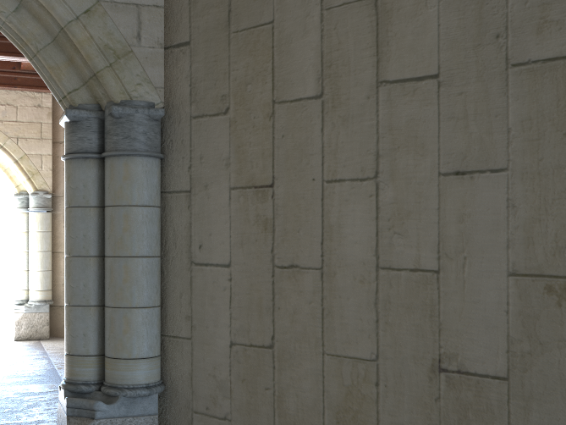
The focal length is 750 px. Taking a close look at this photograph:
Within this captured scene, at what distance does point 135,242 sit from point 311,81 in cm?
108

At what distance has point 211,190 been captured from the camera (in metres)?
3.36

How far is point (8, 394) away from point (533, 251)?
430 centimetres

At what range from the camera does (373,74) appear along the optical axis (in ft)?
9.33

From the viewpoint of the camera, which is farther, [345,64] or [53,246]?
[53,246]

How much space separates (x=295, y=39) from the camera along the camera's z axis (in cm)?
309

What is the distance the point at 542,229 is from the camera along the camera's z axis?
2420 millimetres

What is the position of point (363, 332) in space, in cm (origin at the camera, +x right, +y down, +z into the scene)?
(30, 45, 283)

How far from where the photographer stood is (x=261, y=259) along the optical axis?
3.16 meters

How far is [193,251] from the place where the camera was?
3.43 m

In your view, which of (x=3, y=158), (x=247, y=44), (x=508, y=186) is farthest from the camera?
(x=3, y=158)

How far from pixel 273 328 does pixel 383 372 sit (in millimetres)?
546

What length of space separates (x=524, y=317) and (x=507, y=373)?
0.65 ft

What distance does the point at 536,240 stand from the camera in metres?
2.43

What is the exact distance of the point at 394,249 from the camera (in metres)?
2.76

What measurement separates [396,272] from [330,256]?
0.30m

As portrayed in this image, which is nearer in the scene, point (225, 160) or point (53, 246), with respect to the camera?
point (225, 160)

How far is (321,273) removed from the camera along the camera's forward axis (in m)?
2.96

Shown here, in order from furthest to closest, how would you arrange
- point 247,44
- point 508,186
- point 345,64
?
point 247,44, point 345,64, point 508,186

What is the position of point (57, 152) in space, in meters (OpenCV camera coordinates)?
(-2.75, -0.73, 9.10)

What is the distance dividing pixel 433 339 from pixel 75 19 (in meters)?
2.08

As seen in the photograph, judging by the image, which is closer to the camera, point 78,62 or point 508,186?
point 508,186

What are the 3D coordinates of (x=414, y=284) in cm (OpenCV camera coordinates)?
(47, 26, 270)
